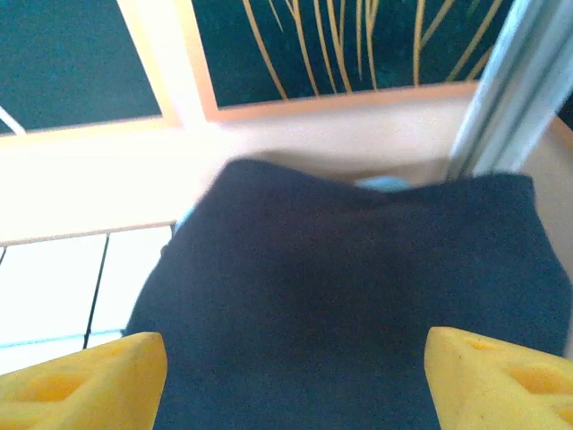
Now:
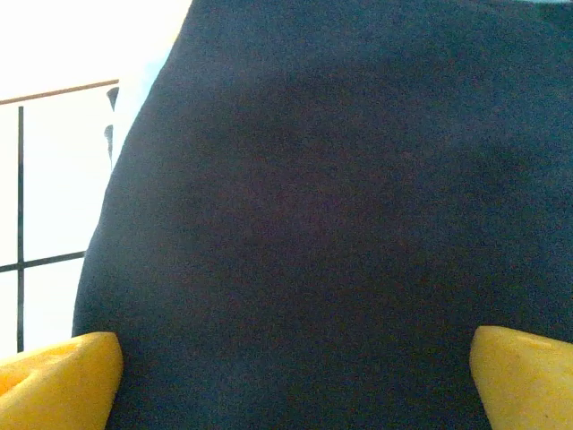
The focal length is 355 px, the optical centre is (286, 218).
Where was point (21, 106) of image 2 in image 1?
[108, 234]
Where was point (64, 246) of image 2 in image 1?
[118, 323]
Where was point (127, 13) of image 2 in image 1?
[186, 190]
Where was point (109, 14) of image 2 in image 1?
[176, 190]
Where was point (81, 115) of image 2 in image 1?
[145, 242]
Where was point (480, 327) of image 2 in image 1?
on the gripper
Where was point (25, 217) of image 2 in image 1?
[97, 302]
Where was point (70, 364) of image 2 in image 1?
on the gripper
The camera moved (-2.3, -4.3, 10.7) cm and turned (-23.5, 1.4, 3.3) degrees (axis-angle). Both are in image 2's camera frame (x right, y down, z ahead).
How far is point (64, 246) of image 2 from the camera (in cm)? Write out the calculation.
Same point in image 1: (118, 323)
Lens distortion: small
Without the rotation = (118, 323) rotated by (23.5, -1.4, -3.3) degrees = (116, 184)
Shift in y = 184 - 246 = -62 px
Pixels from centre = 184 - 218 = -34 px
Depth = (focal length · move down - pixels from centre · move ahead) / shift = (355 · (-4.3) - (-34) · 10.7) / (-62) = (-1526.5 - (-363.8)) / (-62) = -1162.7 / (-62) = 18.8 cm
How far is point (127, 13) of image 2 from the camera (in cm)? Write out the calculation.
Same point in image 1: (186, 190)
Lens distortion: small
Without the rotation = (186, 190) rotated by (23.5, -1.4, -3.3) degrees = (157, 36)
Shift in x = 157 - 127 = 30 px
Pixels from centre = 157 - 286 = -129 px
Depth = (focal length · move right - pixels from centre · move ahead) / shift = (355 · (-2.3) - (-129) · 10.7) / 30 = (-816.5 - (-1380.3)) / 30 = 563.8 / 30 = 18.8 cm
